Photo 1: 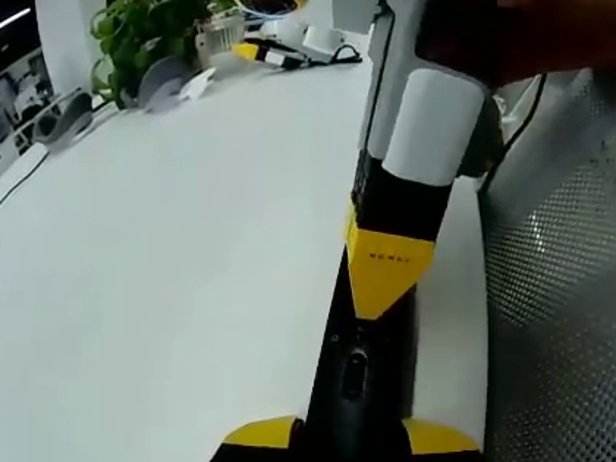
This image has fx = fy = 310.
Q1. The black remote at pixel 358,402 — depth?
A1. About 10.1 centimetres.

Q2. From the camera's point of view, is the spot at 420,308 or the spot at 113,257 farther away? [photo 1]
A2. The spot at 113,257.

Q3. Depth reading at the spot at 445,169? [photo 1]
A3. About 8.5 centimetres.

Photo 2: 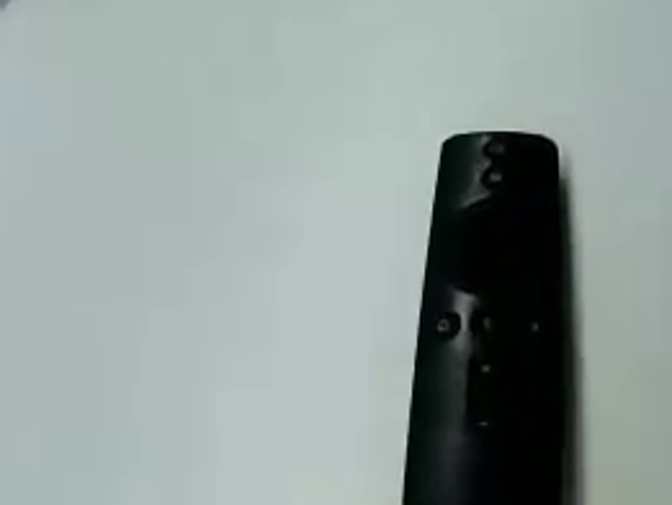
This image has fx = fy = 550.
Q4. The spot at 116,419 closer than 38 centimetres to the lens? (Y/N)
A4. Y.

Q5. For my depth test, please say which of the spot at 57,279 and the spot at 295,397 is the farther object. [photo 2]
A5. The spot at 57,279.

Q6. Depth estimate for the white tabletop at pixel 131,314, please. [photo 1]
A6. About 16.7 centimetres.

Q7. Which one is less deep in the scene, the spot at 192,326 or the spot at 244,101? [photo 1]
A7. The spot at 192,326.

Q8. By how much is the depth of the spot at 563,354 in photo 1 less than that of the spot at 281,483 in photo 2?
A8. 5.7 centimetres.

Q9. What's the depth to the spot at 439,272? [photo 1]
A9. About 16.4 centimetres.

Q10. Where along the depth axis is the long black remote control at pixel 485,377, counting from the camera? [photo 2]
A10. About 11.6 centimetres.

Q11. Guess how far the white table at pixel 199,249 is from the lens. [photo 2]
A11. About 19.2 centimetres.

